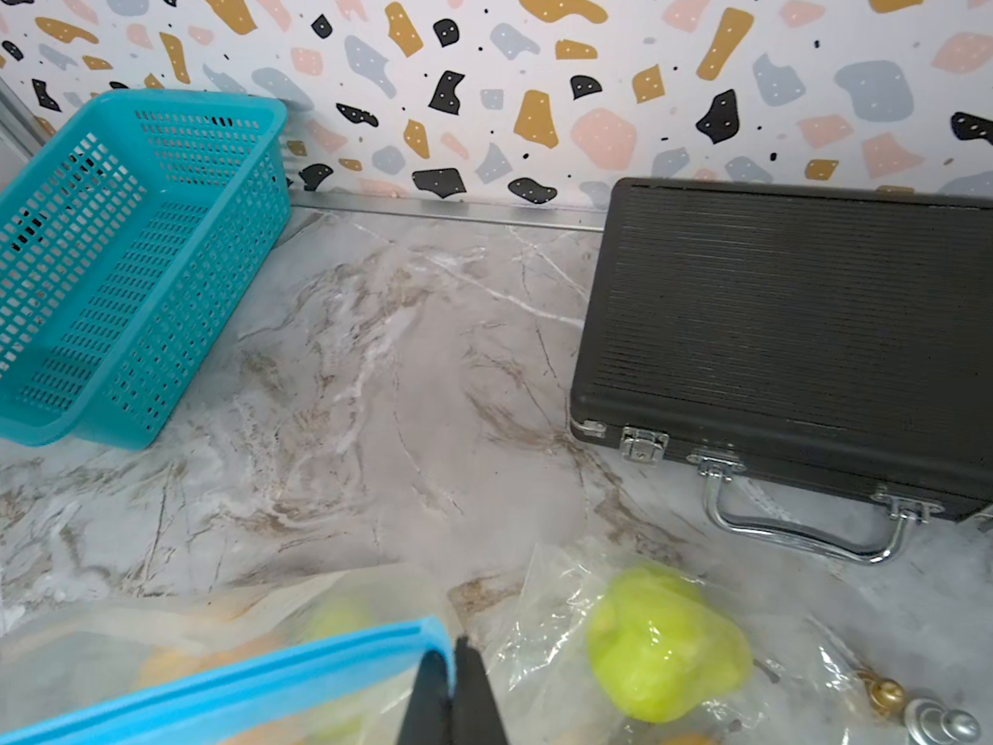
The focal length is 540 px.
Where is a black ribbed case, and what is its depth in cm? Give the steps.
Pixel: (874, 340)
Edge pixels: (856, 497), (916, 195)
Size in the image = sqrt((916 - 856)**2 + (497 - 195)**2) = 308 px
Actual size ~ 20.8 cm
Depth = focal length * actual size / size in the image = 540 * 20.8 / 308 = 36.5 cm
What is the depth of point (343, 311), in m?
0.511
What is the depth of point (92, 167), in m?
0.584
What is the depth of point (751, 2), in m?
0.368
